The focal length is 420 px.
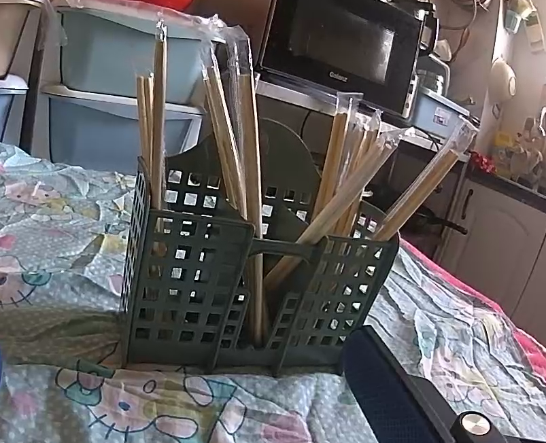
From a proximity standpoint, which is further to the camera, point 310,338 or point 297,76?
point 297,76

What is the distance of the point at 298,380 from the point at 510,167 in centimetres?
190.7

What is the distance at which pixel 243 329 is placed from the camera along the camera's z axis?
10.81 inches

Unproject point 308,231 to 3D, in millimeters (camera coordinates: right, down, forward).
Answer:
(22, 6, 259)

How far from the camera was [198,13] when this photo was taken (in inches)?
41.87

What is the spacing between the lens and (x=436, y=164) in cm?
26.5

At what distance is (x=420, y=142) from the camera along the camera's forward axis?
51.60 inches

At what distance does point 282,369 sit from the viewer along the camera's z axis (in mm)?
292

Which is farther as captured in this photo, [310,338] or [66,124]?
[66,124]

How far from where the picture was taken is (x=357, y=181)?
0.229 m

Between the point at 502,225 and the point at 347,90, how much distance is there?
100.9cm

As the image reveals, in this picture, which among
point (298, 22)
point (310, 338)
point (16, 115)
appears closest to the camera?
point (310, 338)

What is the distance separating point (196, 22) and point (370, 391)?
2.509 ft

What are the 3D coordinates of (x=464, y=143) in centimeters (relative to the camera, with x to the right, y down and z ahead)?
(12.9, -4.9, 25.4)

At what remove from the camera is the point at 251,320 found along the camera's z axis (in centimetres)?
27.3

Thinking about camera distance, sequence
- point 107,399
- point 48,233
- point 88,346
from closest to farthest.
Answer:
point 107,399 → point 88,346 → point 48,233

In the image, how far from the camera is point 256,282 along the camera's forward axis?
0.260m

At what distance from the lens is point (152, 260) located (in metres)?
0.227

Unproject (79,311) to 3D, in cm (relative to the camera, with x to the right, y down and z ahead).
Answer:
(-13.7, 6.6, 27.4)

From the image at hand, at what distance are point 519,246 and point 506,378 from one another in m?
1.327

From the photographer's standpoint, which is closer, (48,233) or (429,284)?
(48,233)

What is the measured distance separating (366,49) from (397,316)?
27.97 inches

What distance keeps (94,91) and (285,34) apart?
1.417ft
